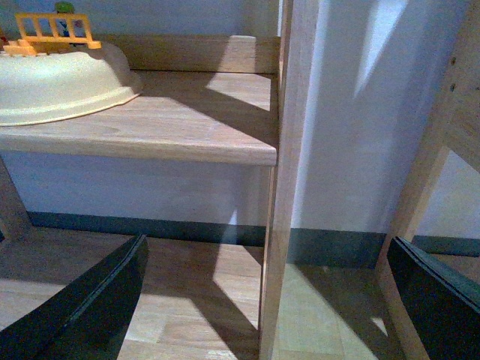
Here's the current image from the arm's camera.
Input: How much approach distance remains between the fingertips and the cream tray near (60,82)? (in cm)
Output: 20.5 centimeters.
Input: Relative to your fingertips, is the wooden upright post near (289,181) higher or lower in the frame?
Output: Higher.
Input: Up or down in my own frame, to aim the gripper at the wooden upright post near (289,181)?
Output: Down.
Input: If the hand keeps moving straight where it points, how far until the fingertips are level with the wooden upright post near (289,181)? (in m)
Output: 0.140 meters.
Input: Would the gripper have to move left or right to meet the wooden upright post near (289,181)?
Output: Right.
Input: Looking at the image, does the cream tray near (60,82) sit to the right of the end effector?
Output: No.
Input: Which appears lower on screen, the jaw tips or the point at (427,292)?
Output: The point at (427,292).
